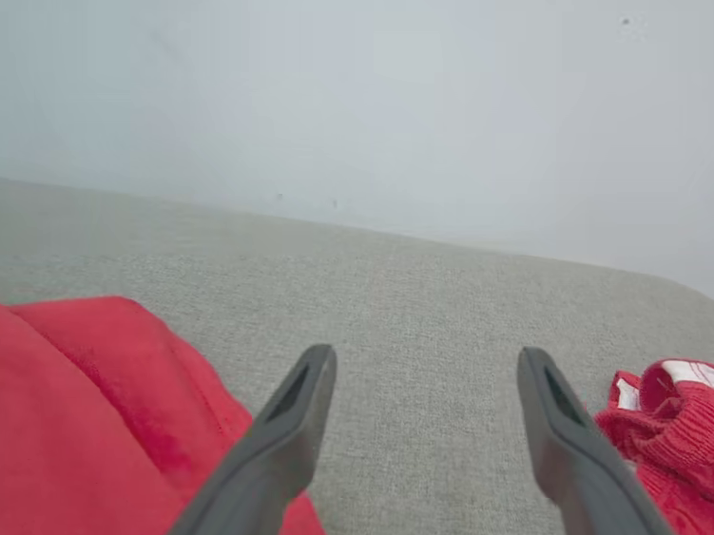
Prompt: What's the range from the camera to the garment seen at [16, 444]? A rough figure will do.
Response: ~187 mm.

Prompt: Farther one, the point at [126, 210] or the point at [13, 82]?
Response: The point at [13, 82].

Prompt: Quick one: depth of the point at [337, 158]? A rough figure will do.
Response: ~629 mm.

